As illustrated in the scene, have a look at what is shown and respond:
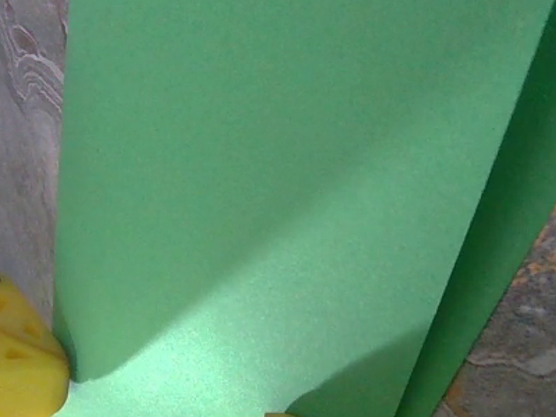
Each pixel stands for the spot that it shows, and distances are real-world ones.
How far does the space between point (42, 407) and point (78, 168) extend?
6.3 cm

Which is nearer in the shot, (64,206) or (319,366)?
(319,366)

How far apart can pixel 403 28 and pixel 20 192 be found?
0.131 metres

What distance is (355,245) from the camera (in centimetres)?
7.7

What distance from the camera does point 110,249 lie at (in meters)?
0.124

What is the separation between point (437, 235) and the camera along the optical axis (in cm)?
6.9

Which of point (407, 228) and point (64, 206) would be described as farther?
point (64, 206)

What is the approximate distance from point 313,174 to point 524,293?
0.033 metres

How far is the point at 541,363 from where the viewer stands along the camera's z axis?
0.063 metres

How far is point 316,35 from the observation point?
0.261 feet

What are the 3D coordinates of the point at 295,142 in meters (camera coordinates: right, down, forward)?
(0.003, -0.010, 0.084)

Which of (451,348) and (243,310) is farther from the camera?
(243,310)

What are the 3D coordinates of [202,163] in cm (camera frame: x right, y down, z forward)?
(-1.4, -0.8, 9.9)

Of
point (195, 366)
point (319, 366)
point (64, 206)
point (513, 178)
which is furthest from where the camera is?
point (64, 206)

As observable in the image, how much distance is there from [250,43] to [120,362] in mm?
81

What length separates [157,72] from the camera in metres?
0.105

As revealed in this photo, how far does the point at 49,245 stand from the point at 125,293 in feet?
0.140

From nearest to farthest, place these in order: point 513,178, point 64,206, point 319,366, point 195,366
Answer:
point 513,178 → point 319,366 → point 195,366 → point 64,206

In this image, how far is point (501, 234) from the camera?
6.4 cm

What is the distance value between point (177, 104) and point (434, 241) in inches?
2.21

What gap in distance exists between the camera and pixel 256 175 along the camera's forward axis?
90 mm

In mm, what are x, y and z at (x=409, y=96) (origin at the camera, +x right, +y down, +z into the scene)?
(16, -14, 70)

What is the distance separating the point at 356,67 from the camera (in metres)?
0.075
